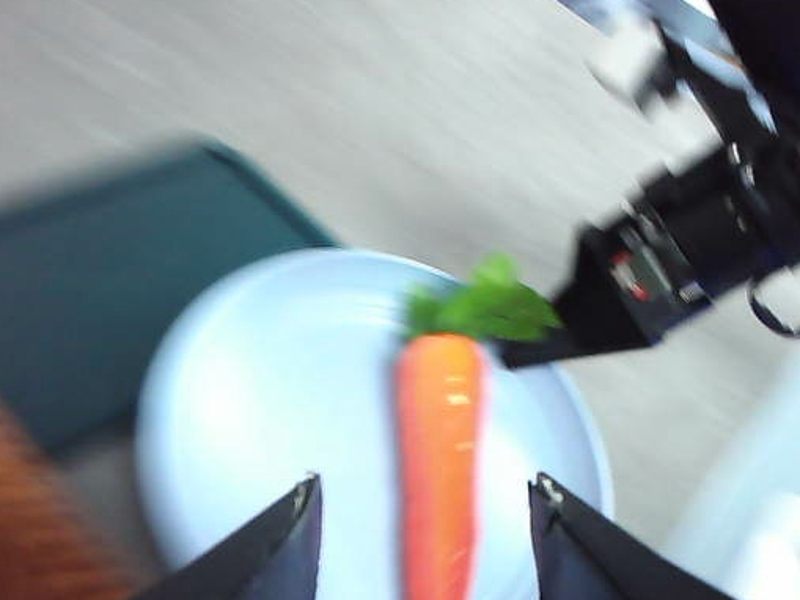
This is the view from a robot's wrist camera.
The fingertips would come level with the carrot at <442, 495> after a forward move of 14.3 centimetres.
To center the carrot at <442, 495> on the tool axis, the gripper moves 0.6 centimetres to the right and 8.8 centimetres down.
